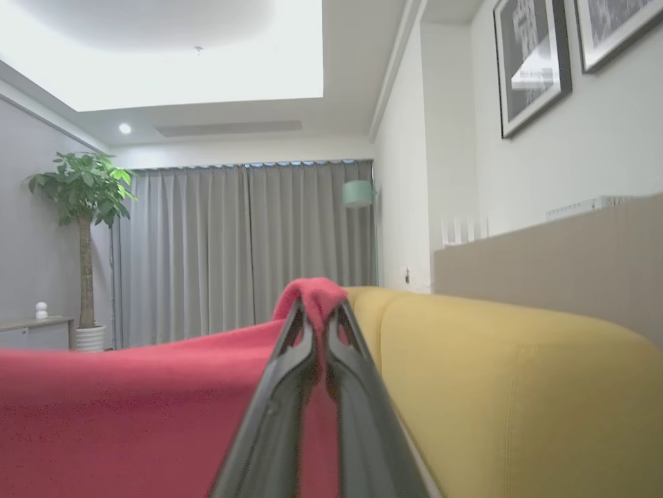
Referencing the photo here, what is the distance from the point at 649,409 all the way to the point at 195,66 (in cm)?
320.3

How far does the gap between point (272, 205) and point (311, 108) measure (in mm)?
1074

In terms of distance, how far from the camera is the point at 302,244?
373.8 centimetres

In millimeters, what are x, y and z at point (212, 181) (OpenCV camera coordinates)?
(-1331, -748, 3815)

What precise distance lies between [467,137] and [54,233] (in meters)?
3.395

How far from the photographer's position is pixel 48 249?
284.6 centimetres

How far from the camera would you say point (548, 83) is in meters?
1.236

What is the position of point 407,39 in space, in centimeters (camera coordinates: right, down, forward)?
(47.7, -131.2, 224.3)

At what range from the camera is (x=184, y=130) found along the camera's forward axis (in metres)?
3.604

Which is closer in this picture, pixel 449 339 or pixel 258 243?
pixel 449 339

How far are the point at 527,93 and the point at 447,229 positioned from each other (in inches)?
26.13

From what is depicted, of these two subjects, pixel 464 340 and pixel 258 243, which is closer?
pixel 464 340

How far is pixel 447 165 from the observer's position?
1.867 metres

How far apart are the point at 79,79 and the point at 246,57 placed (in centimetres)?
144.2

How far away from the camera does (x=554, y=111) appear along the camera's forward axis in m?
1.256

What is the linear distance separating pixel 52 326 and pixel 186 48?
2.297 meters

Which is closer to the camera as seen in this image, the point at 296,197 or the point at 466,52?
the point at 466,52

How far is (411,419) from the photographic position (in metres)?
0.960

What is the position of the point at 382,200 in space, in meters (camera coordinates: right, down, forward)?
(0.480, -0.458, 3.310)

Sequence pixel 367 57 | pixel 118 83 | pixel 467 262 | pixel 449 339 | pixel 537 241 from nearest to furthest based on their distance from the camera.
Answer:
pixel 449 339 → pixel 537 241 → pixel 467 262 → pixel 367 57 → pixel 118 83

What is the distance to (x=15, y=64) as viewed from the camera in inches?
97.02

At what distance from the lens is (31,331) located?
2.198 meters

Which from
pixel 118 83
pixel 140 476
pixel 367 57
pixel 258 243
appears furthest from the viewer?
pixel 258 243
